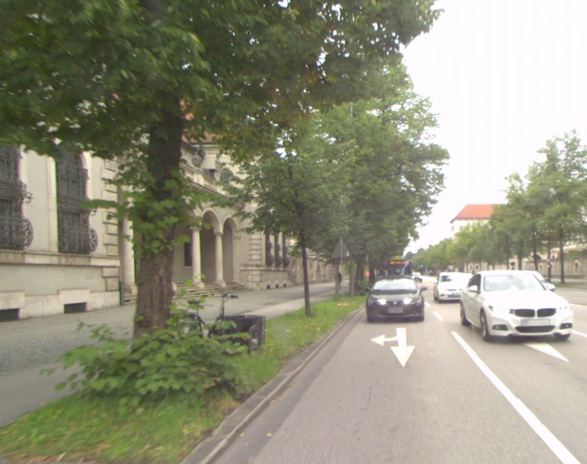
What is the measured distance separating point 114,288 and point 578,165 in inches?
1666

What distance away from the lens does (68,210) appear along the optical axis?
61.2ft

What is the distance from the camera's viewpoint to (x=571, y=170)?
4058 centimetres

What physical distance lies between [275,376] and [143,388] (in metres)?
2.50

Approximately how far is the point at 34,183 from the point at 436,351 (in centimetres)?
1418

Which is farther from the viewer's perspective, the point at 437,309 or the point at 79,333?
the point at 437,309

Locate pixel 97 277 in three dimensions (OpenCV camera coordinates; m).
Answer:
(-7.17, 1.85, 19.85)

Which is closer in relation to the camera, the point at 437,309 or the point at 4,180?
the point at 4,180

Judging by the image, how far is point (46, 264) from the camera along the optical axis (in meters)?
17.3

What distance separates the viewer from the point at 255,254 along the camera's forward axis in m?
40.6

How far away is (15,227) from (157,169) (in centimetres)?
1184

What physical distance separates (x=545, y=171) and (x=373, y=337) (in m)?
40.3

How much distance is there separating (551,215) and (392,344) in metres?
35.5

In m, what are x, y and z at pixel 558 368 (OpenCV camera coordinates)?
(4.37, 2.20, 6.74)

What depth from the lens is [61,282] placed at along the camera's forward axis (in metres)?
18.0

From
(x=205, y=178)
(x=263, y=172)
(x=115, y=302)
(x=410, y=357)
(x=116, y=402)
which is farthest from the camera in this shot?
(x=205, y=178)

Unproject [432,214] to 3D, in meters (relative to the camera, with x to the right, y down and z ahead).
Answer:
(8.21, -1.06, 26.04)

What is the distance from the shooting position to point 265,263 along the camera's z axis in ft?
136

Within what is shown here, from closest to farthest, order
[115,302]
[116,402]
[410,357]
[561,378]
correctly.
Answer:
[116,402], [561,378], [410,357], [115,302]

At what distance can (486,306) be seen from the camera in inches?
365

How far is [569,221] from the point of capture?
37.6 meters

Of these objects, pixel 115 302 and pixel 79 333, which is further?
pixel 115 302

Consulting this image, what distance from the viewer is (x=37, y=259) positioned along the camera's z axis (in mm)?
16880
